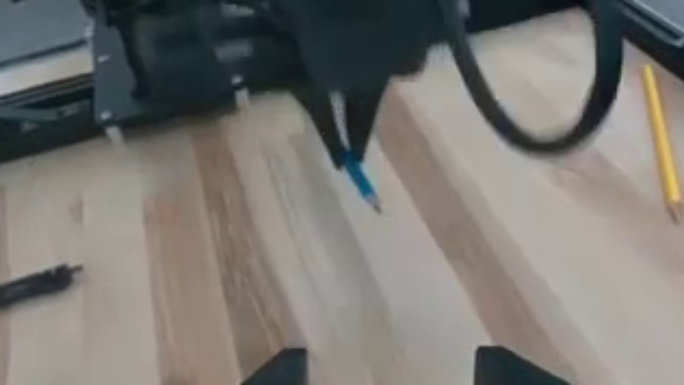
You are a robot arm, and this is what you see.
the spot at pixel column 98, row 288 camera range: 43.5 cm
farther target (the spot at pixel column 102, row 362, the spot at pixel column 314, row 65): the spot at pixel column 102, row 362
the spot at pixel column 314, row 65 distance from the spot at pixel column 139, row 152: 29.8 cm
